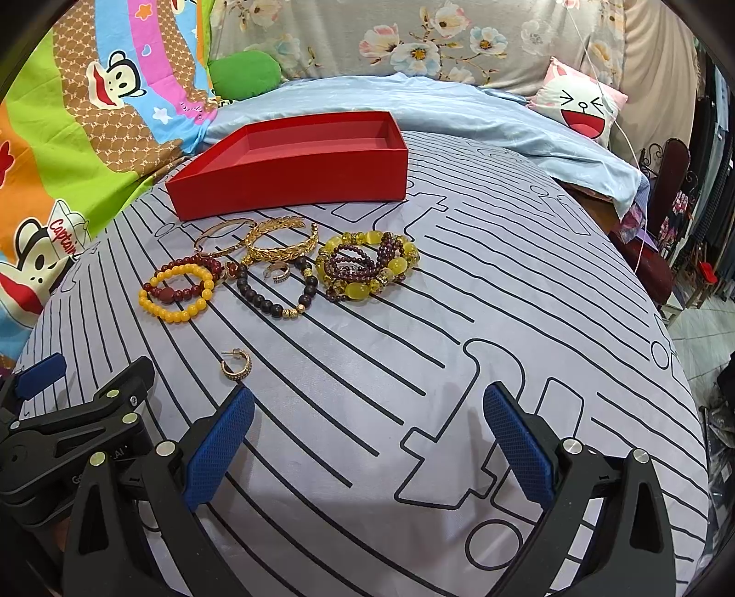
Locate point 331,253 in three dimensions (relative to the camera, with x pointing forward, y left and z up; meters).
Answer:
(0.198, 0.026, 0.039)

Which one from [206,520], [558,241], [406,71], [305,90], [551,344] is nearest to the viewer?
[206,520]

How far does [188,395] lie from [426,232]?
0.203m

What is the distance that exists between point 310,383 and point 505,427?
0.305 feet

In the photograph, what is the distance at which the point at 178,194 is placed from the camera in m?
0.223

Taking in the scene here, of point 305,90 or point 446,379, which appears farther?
point 305,90

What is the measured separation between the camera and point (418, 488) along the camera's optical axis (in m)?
0.101

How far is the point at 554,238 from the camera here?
0.217 m

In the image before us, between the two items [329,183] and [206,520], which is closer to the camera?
[206,520]

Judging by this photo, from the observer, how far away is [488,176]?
30.5cm

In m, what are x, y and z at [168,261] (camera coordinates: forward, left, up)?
(0.209, 0.182, 0.043)

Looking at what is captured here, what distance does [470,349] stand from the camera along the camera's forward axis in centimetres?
14.7

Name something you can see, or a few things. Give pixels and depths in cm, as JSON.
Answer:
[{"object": "earring", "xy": [237, 364], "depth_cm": 14.4}]

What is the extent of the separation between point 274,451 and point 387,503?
55 millimetres

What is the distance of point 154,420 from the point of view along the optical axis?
11.7cm

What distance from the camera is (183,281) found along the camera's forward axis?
19.2 cm

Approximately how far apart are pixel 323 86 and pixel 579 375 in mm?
1205

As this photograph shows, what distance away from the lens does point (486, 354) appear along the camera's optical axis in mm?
145
